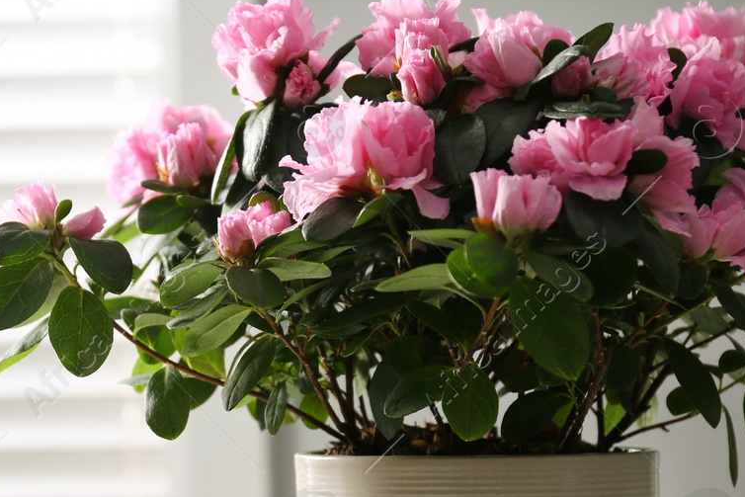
<question>What would the pink flower at 366,157 measure tip to tip in cm? Roughly is fine. Don't use digits.</question>
<answer>six centimetres</answer>
<question>So how long's the pot rim at 496,455 in cm? Roughly is fine. Don't use digits.</question>
<answer>fifteen centimetres</answer>
<question>Find the depth of the pot rim at 496,455. (in cm) Roughly is fine. Don't use digits.</question>
<answer>seventy-eight centimetres</answer>
<question>I'd like the distance from the camera to the potted azalea plant at 466,352. (in cm) Roughly is fine. Don't use digits.</question>
<answer>seventy-six centimetres</answer>
